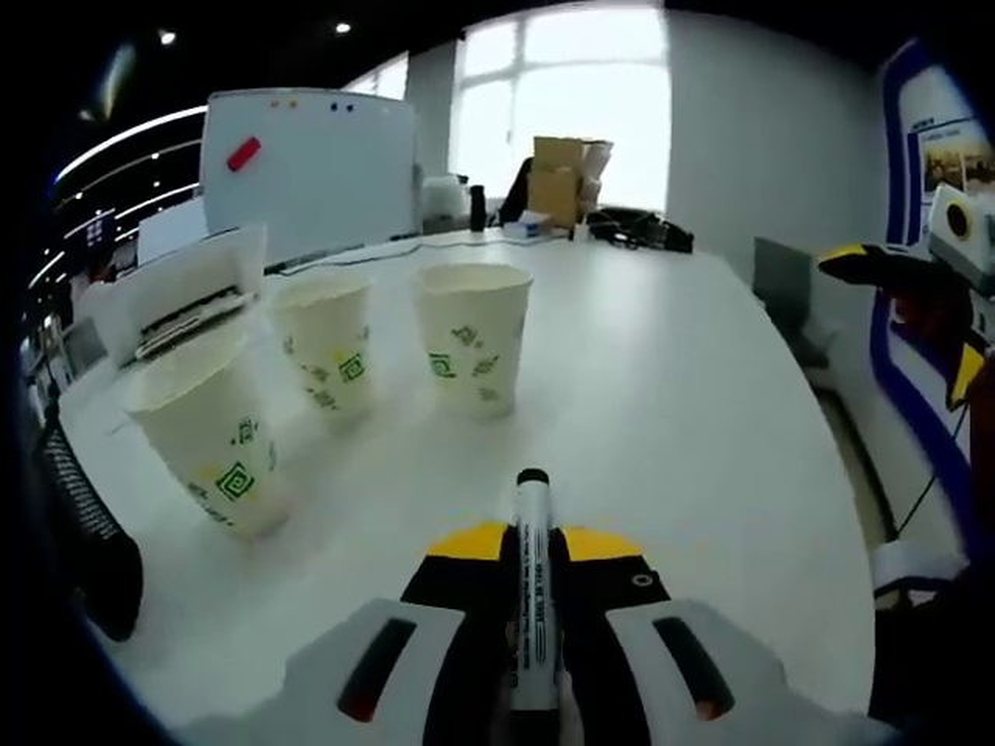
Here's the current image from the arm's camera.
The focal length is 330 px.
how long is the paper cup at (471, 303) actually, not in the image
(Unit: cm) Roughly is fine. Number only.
10
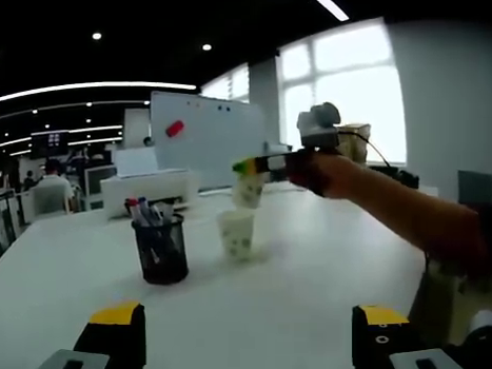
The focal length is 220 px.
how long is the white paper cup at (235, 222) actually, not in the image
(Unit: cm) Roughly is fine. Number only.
10
